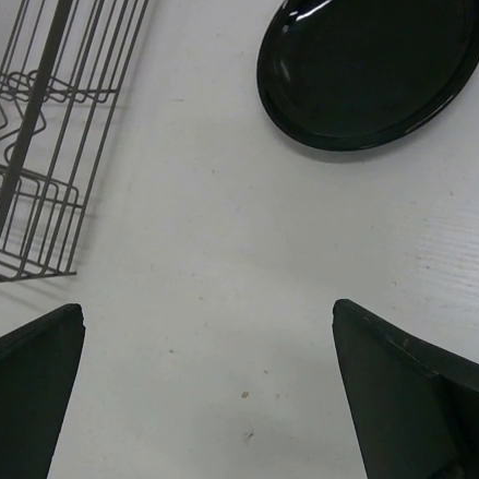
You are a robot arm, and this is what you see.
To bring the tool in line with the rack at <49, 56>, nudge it left.
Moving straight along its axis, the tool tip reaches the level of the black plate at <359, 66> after 20.7 centimetres.
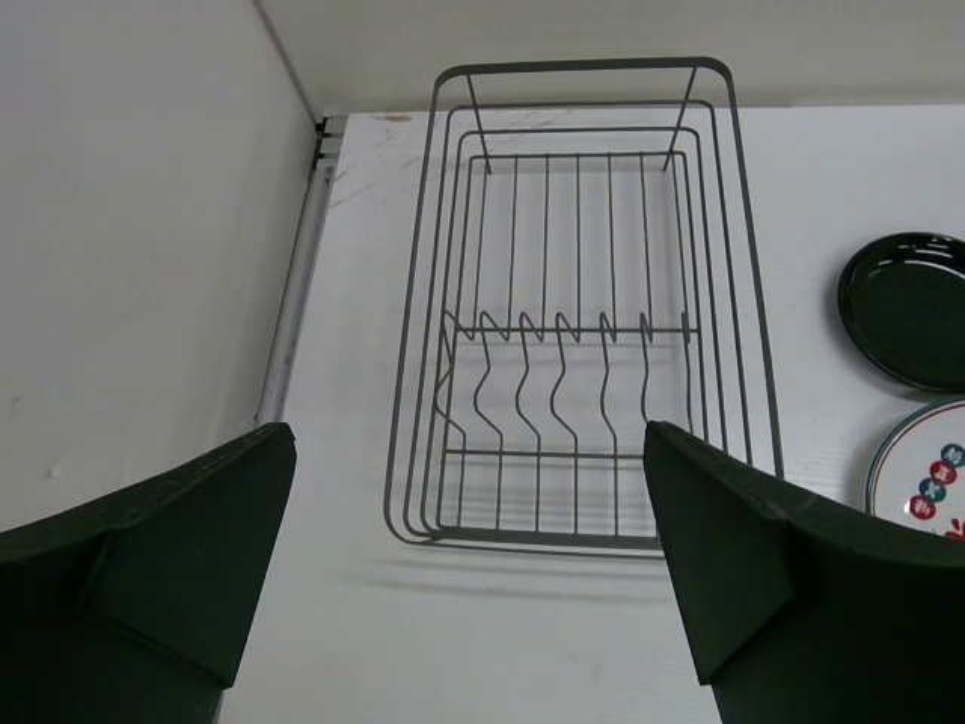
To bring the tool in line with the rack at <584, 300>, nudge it right.
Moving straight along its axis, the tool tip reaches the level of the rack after 30.5 centimetres.
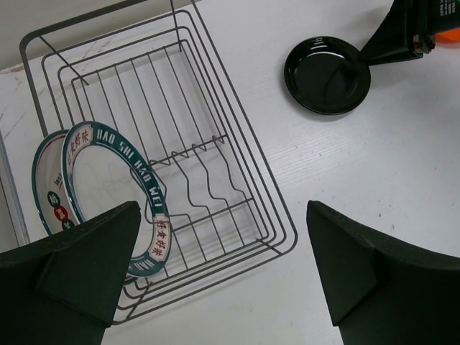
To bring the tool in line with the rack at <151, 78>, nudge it left.
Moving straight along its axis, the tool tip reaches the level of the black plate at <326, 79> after 35.9 centimetres.
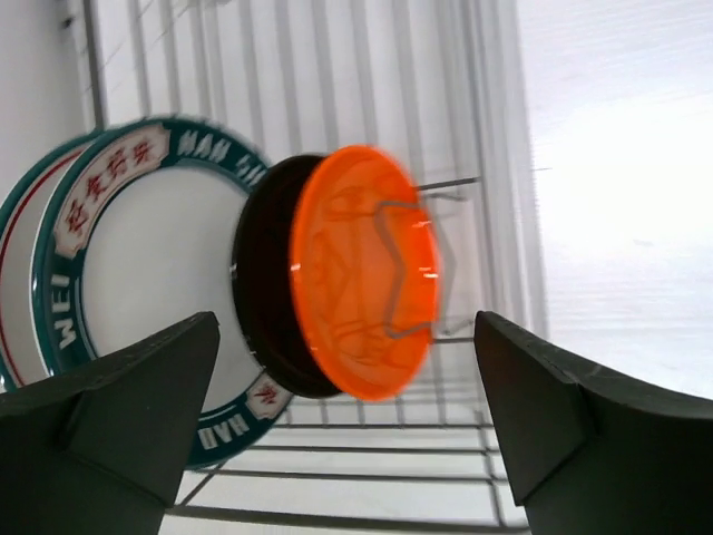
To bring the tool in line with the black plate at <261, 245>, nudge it left.
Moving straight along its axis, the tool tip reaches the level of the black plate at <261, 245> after 7.3 centimetres.
